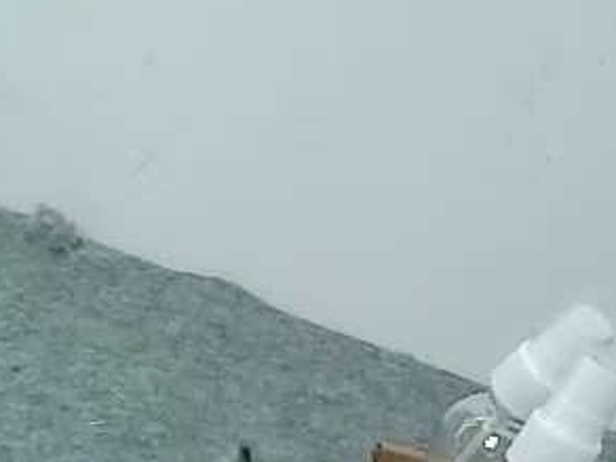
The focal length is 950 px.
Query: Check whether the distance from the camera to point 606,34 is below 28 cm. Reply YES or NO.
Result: NO
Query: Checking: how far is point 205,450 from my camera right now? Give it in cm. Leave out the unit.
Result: 40.5
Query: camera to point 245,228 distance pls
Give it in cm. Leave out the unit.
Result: 52.0
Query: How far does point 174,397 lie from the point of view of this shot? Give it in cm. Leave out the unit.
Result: 43.0
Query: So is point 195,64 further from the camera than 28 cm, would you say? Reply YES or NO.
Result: YES
